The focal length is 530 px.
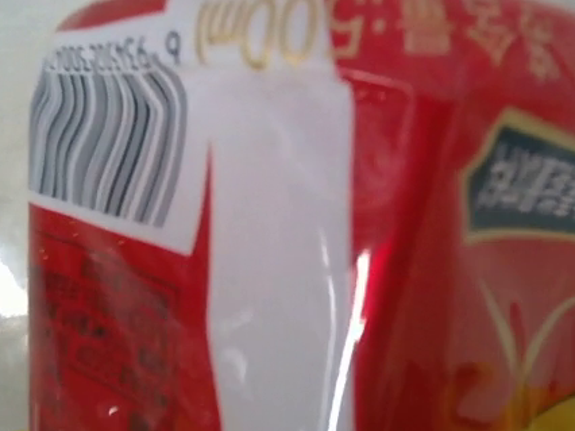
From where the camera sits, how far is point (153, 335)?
0.171ft

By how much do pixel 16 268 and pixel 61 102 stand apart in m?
0.071

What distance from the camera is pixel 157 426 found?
0.169ft

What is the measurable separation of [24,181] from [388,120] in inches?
3.82

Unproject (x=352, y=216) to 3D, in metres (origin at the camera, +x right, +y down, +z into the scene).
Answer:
(0.006, 0.000, 0.046)

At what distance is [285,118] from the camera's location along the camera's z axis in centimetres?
4.8

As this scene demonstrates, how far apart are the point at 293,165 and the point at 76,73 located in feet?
0.100

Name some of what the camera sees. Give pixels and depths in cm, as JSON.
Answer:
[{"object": "red-labelled bottle", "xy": [332, 258], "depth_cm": 4.6}]

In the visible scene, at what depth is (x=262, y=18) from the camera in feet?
0.171

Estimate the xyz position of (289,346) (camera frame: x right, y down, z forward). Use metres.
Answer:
(0.000, 0.012, 0.046)

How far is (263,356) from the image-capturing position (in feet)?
0.154

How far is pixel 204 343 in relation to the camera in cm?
4.9

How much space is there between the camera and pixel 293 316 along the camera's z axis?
0.047 m

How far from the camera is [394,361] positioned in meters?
0.046
